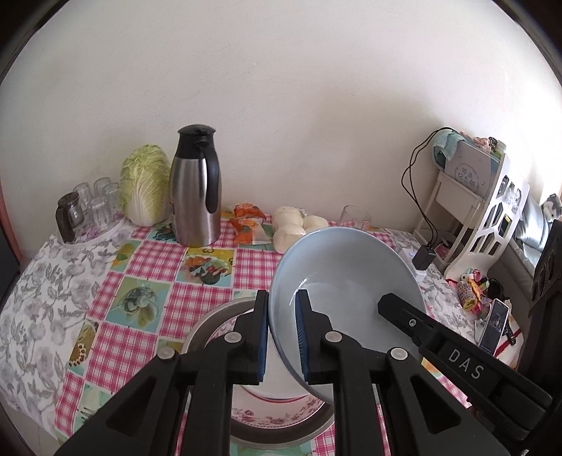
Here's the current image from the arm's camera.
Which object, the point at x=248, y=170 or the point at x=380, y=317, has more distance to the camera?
the point at x=248, y=170

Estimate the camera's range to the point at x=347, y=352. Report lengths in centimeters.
6.8 centimetres

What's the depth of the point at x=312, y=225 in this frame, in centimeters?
52.1 centimetres

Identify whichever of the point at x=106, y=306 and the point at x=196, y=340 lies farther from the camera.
the point at x=106, y=306

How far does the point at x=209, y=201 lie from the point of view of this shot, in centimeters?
38.9 centimetres

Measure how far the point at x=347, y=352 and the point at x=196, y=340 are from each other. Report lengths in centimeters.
25.2 centimetres

